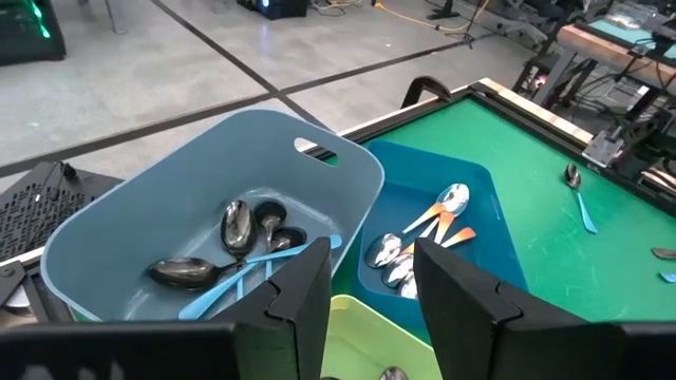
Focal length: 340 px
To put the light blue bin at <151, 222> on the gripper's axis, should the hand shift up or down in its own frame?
down
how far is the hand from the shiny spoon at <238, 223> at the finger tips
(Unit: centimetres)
30.8cm
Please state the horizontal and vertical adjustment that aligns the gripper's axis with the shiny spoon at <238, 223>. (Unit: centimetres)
left: 12.9cm, down: 11.0cm
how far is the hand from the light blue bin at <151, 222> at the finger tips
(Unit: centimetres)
27.6cm
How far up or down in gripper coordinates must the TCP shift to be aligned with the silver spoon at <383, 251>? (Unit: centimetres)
down: 16.0cm
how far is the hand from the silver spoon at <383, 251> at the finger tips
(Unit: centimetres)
32.7cm
